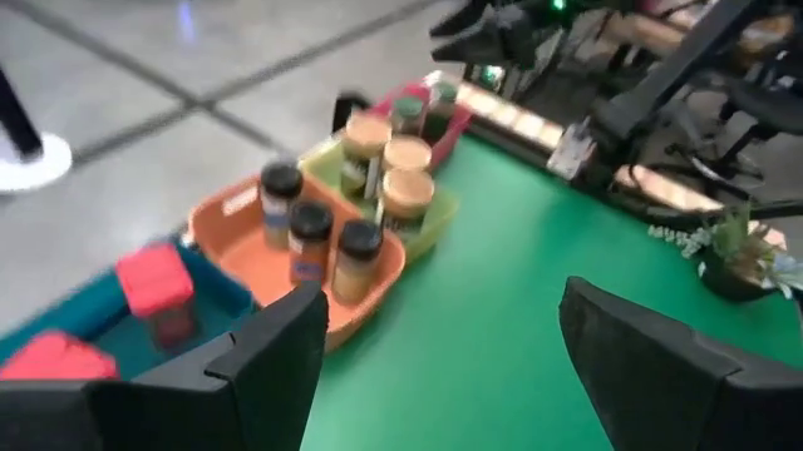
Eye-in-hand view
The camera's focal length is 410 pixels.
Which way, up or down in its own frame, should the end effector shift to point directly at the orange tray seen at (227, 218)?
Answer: Move down.
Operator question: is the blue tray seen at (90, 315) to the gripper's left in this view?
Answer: yes
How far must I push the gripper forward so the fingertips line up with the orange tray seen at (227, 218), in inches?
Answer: 13.4 in ahead.
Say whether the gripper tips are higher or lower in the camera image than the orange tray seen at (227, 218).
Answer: The gripper tips are lower in the camera image.
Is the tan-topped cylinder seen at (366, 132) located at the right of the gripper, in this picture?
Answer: no
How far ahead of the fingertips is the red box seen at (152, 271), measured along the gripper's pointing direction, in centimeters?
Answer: It's 22.5 cm.
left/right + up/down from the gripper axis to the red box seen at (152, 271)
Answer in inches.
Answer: It's 9.2 in left and 4.0 in down in the gripper's frame.
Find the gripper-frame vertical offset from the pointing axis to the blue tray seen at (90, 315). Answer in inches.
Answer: It's 5.7 in down in the gripper's frame.
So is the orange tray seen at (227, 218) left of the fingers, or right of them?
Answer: It's left for the orange tray seen at (227, 218).
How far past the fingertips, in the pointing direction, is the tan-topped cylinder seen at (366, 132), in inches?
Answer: It's 17.1 in.
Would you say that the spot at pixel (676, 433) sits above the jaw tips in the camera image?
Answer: No.
